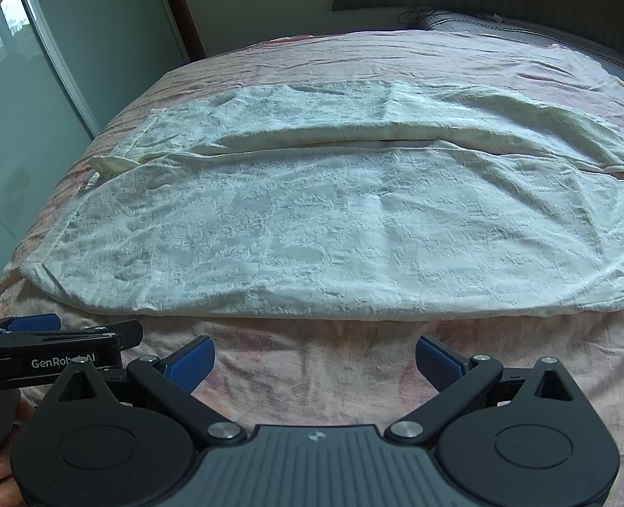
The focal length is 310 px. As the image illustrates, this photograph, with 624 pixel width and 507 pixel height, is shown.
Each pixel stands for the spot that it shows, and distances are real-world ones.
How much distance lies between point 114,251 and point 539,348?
38.8 cm

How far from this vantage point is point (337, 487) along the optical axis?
41 millimetres

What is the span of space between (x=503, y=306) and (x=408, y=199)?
4.89 inches

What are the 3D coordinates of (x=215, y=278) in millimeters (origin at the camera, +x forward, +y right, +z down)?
(233, -75, 19)

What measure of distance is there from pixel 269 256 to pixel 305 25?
1488 mm

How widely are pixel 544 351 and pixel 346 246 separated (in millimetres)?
167

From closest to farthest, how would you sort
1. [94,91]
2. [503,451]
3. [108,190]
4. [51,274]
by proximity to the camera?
1. [503,451]
2. [51,274]
3. [108,190]
4. [94,91]

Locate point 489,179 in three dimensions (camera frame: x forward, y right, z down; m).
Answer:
(0.256, 0.168, -0.072)

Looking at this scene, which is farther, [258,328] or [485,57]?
[485,57]

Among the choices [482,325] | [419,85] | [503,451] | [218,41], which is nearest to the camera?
[503,451]

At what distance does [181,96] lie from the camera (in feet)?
1.805

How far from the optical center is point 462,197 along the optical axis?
249 millimetres

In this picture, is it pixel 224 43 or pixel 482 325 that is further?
pixel 224 43

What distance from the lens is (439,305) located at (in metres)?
0.184

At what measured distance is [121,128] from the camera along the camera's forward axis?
51.7cm

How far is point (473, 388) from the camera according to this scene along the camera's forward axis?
69 millimetres

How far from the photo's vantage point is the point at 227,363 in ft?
0.655

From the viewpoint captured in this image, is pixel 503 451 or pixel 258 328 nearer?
pixel 503 451

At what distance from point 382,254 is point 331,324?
6.4 cm

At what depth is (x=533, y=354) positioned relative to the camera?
0.162 metres

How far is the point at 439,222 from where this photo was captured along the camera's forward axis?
0.778ft

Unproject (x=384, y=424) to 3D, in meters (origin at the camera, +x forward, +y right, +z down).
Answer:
(0.162, 0.043, 0.101)

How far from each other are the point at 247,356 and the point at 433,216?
7.11 inches
